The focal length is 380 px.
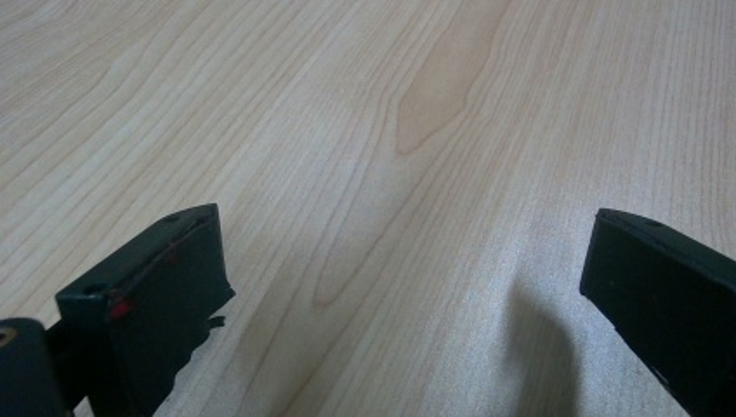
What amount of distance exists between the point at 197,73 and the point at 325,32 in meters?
0.057

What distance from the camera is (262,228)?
119 mm

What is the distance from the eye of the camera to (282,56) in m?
0.159

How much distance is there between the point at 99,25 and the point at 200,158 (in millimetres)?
102

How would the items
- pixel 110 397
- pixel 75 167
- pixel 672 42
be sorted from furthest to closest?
1. pixel 672 42
2. pixel 75 167
3. pixel 110 397

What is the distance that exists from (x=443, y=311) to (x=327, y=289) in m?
0.033

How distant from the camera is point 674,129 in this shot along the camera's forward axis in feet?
0.440

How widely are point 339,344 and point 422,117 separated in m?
0.085

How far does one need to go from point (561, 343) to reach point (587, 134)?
0.249ft

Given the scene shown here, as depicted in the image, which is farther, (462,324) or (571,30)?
(571,30)

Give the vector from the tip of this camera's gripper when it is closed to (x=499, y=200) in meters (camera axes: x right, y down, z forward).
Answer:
(0.033, -0.010, 0.008)

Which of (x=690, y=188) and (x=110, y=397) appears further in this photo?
(x=690, y=188)

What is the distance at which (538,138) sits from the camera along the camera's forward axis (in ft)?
0.439

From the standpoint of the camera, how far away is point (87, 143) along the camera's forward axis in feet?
0.454

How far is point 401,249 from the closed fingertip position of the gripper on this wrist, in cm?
0.5

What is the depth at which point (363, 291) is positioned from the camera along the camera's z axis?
0.108 meters

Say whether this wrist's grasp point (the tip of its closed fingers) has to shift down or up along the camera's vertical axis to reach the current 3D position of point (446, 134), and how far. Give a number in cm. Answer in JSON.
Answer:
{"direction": "up", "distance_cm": 3.4}

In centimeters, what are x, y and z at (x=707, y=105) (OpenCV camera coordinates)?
(12.7, -3.9, 14.0)

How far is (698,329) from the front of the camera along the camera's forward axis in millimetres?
61

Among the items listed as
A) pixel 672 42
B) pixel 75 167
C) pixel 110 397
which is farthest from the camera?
pixel 672 42

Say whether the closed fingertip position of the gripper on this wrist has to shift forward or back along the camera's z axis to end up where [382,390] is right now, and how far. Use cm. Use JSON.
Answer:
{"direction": "back", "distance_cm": 1.8}

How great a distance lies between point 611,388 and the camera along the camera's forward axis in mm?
94

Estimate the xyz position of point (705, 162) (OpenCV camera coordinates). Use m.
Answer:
(0.115, -0.016, 0.127)

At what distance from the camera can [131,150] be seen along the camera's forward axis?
13.6cm

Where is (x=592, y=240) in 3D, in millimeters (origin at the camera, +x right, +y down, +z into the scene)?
(50, 7, 84)

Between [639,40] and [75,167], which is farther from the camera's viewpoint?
[639,40]

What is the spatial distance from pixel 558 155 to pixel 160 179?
13.7 centimetres
